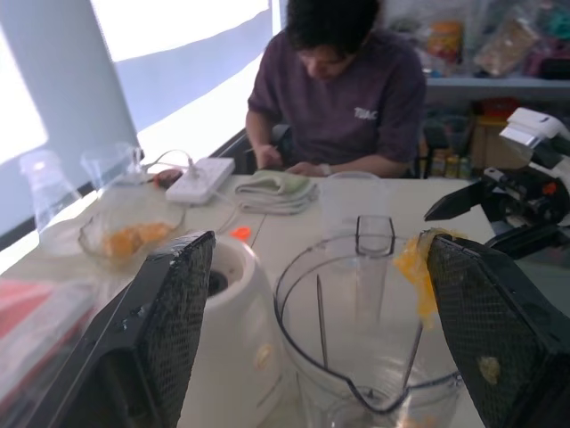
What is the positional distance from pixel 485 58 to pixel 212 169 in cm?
118.9

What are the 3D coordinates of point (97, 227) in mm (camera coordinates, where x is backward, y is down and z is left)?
(-564, 21, 299)

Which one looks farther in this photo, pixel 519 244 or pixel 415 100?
pixel 415 100

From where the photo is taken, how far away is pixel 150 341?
60 mm

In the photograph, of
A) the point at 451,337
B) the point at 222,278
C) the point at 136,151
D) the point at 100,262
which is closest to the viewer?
the point at 451,337

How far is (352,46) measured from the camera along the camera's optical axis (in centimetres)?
81.2

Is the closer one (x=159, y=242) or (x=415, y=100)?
(x=159, y=242)

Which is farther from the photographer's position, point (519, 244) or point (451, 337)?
point (519, 244)

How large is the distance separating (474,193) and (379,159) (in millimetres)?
647

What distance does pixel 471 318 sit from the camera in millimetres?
77

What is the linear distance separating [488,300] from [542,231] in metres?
0.312

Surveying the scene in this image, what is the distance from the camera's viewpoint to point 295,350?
7.46 inches

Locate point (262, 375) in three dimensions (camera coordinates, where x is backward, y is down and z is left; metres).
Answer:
(-0.300, 0.138, 0.018)

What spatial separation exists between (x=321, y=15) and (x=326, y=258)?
2.269ft

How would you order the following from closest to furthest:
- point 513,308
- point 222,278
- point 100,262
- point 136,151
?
point 513,308 < point 222,278 < point 100,262 < point 136,151

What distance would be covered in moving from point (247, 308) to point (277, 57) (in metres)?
0.874

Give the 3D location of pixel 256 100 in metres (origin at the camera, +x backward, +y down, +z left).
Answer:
(-1.075, -0.349, 0.082)

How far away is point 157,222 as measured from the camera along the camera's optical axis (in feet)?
1.996

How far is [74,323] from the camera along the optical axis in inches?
14.84

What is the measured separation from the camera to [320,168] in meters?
0.975

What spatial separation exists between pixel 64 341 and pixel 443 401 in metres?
0.359

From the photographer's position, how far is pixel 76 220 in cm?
58.8

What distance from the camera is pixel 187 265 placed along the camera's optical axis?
0.079m
